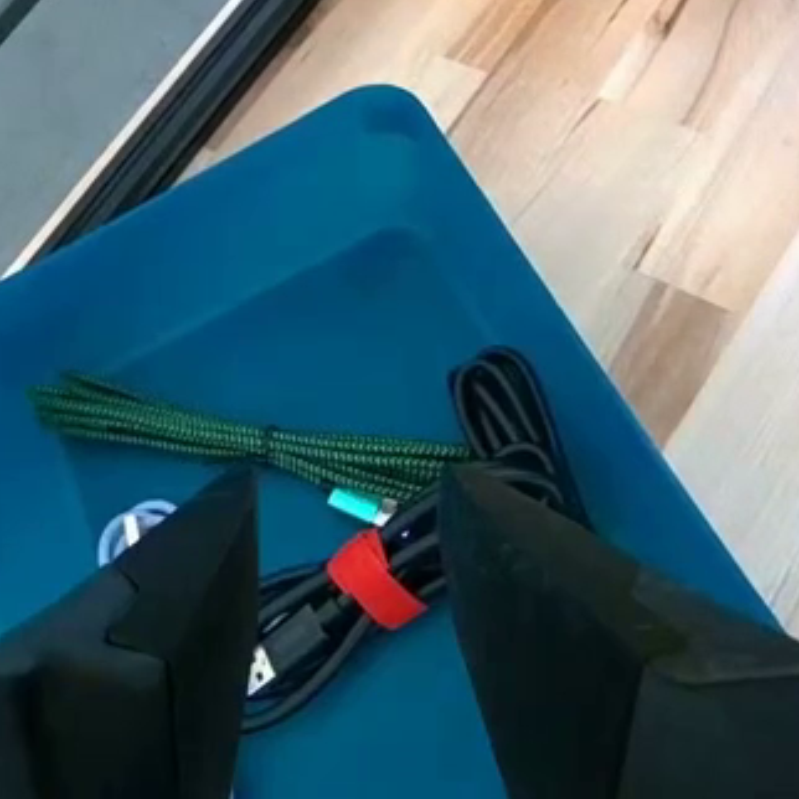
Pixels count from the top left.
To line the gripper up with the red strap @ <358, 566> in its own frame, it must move 0.080 m down.
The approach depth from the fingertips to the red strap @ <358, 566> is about 0.103 m.
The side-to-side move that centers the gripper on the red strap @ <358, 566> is 0.011 m to the right.
